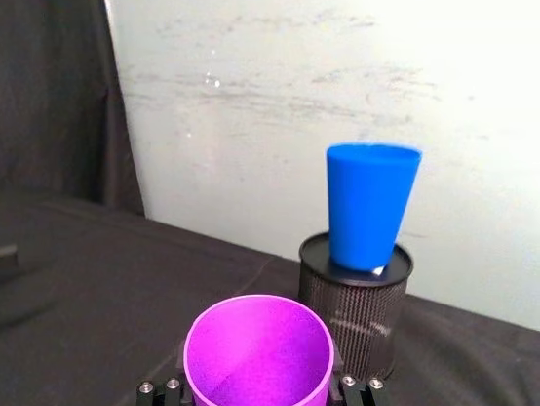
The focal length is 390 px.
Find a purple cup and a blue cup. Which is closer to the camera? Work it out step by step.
Purple cup: pixel (259, 351), depth ≈ 16.7 cm
Blue cup: pixel (369, 176), depth ≈ 24.3 cm
Compare the depths: 16.7 < 24.3
Closer to the camera: purple cup
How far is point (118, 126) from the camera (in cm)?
91.6
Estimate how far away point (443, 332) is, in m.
0.353
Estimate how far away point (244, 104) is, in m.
0.759
